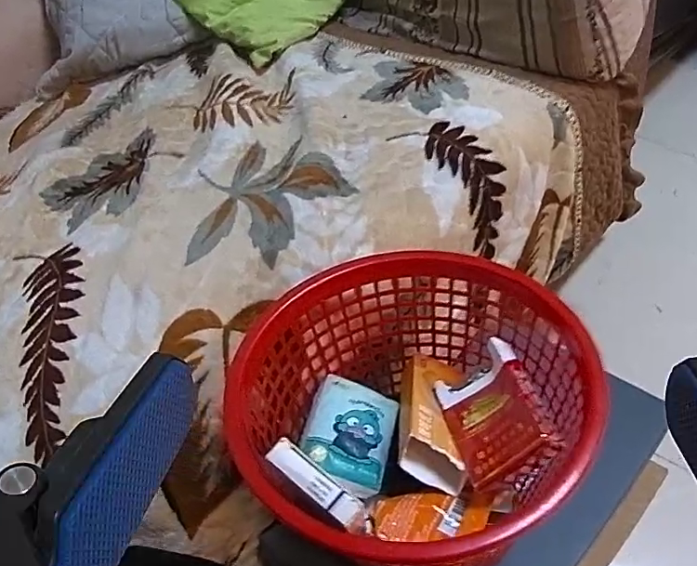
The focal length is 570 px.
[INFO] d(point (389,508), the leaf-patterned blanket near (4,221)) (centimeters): 45
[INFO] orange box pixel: (427,416)
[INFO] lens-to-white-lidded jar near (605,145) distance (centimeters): Can't see any white-lidded jar
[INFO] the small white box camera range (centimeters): 25
